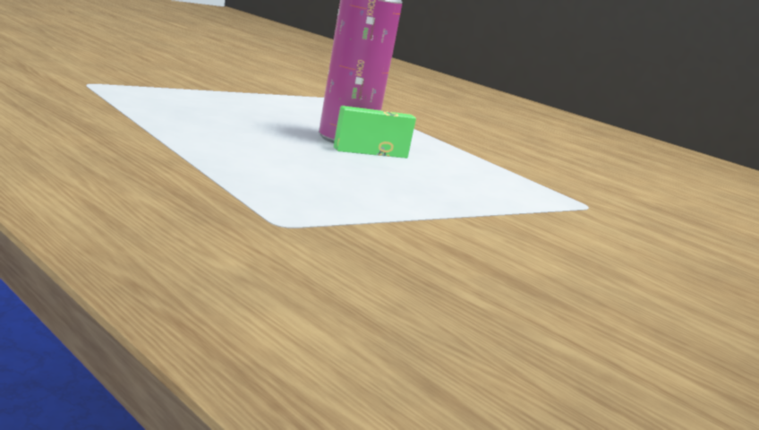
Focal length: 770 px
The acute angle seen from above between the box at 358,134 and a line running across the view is 19 deg.
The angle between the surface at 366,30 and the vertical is 0 deg.
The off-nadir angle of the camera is 72 deg.
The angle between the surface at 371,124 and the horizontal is 90 deg.
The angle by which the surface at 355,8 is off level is 90 deg.
